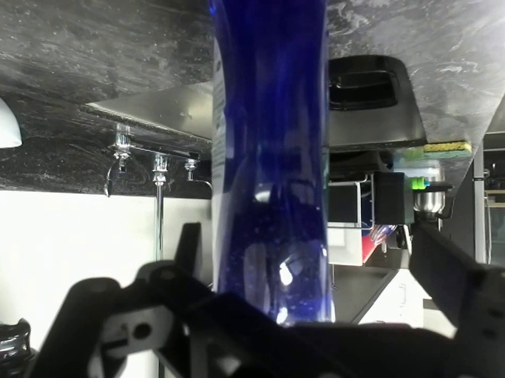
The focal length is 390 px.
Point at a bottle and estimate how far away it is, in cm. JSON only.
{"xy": [271, 97], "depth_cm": 15.2}
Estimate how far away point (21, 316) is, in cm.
58.1
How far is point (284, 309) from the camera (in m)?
0.148
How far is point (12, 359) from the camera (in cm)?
47.5
